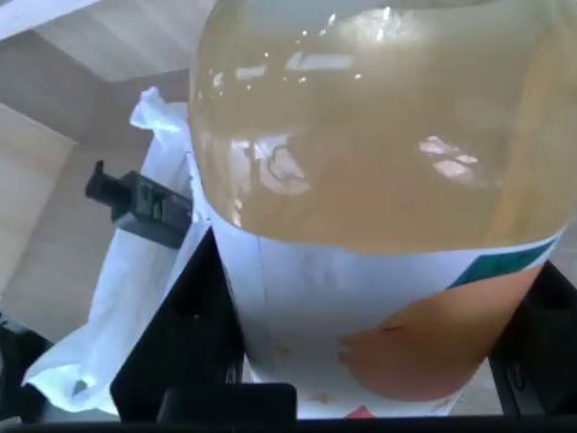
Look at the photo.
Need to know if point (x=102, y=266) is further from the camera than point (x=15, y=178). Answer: no
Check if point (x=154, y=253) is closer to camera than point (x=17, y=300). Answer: yes
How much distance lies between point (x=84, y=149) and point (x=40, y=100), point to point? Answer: It's about 0.129 m.
